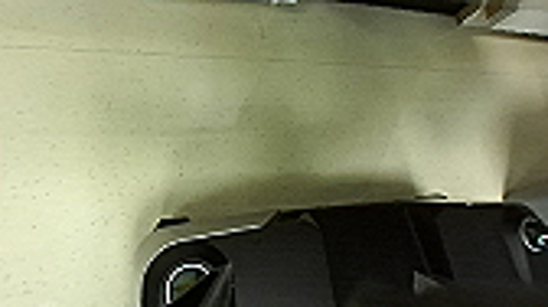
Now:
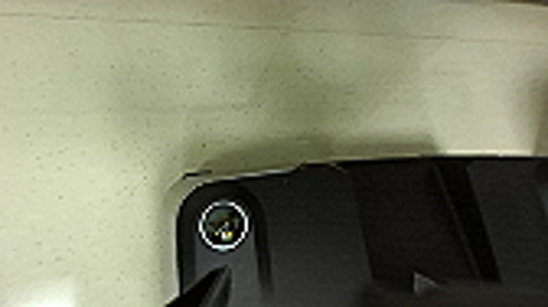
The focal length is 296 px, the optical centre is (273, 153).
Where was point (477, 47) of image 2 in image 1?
[455, 81]
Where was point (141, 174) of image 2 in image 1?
[118, 203]
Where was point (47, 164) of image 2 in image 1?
[21, 194]
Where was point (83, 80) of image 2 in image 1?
[62, 108]
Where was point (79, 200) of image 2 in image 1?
[53, 231]
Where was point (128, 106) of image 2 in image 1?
[108, 135]
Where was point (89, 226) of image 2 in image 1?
[61, 258]
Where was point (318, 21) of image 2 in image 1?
[300, 53]
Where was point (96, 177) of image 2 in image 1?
[71, 208]
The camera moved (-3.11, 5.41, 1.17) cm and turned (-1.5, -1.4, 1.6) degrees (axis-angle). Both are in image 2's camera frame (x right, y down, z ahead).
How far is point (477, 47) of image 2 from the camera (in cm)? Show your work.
Same point in image 1: (455, 81)
Lens distortion: small
Corrected for the turn = (455, 81) rotated by (1.5, 1.4, -1.6) degrees = (464, 66)
Shift in y = 66 - 47 = 19 px
Pixels from centre = 66 - 153 = -87 px
Depth = (focal length × move down - pixels from centre × move ahead) / shift = (296 × 5.41 - (-87) × 1.17) / 19 = (1601.36 - (-101.79)) / 19 = 1703.15 / 19 = 89.6 cm
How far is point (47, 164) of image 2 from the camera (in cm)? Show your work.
Same point in image 1: (21, 194)
Lens distortion: small
Corrected for the turn = (21, 194) rotated by (1.5, 1.4, -1.6) degrees = (35, 192)
Shift in y = 192 - 164 = 28 px
Pixels from centre = 192 - 153 = 39 px
Depth = (focal length × move down - pixels from centre × move ahead) / shift = (296 × 5.41 - 39 × 1.17) / 28 = (1601.36 - 45.63) / 28 = 1555.73 / 28 = 55.6 cm
